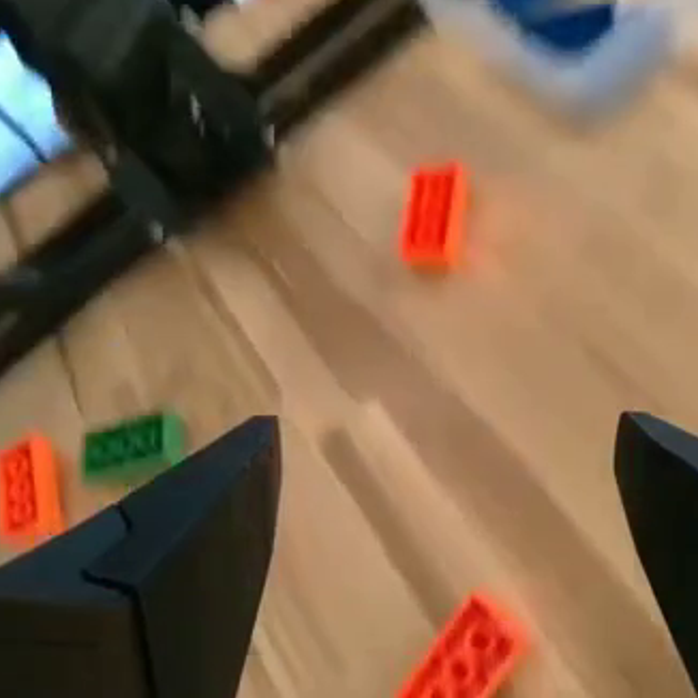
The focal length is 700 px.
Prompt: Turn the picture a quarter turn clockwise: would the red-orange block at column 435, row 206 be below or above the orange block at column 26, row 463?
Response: below

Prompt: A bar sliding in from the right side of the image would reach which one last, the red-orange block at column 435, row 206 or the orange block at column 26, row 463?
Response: the orange block

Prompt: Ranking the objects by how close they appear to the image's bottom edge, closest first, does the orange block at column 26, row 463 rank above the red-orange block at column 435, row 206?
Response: yes

